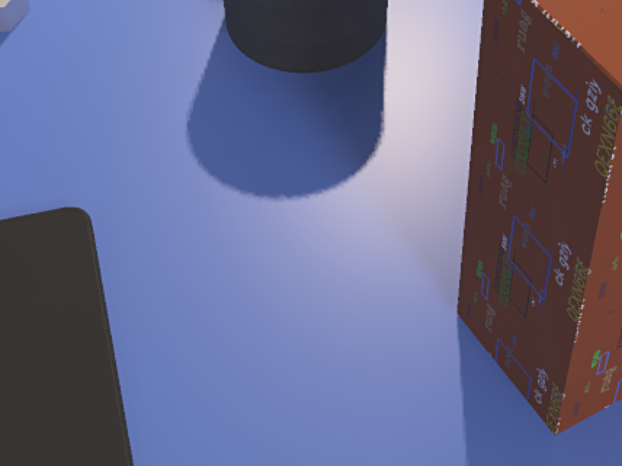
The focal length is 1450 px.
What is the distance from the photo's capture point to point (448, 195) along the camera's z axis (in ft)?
2.160

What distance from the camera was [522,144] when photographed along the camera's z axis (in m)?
0.496

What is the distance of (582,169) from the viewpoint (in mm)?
466

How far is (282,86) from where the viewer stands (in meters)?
0.703

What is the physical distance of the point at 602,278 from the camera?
0.503 meters

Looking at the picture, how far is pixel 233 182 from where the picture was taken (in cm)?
66.7

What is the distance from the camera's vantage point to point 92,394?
589 millimetres

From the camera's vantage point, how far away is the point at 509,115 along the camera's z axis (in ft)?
1.623
